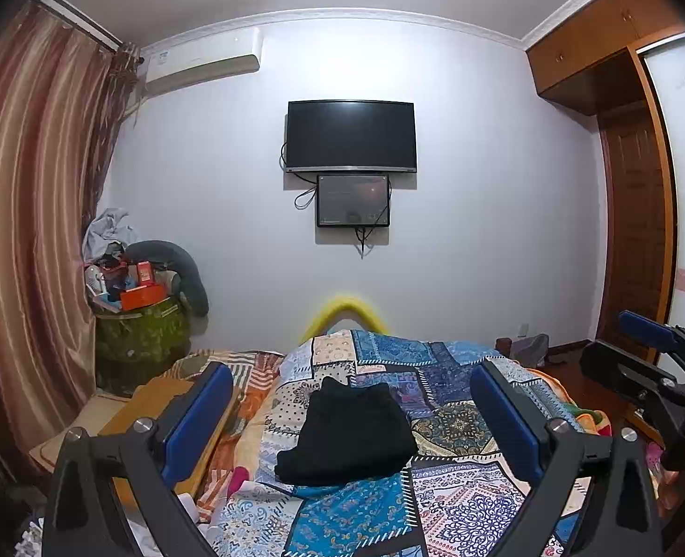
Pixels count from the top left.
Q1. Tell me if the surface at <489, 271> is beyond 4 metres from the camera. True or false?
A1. false

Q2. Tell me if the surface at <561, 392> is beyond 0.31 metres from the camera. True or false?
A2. true

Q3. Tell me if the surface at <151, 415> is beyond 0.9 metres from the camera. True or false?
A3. false

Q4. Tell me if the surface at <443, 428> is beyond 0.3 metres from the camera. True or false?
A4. true

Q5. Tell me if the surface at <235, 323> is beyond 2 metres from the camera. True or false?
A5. false

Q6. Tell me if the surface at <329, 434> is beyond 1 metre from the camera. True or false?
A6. false

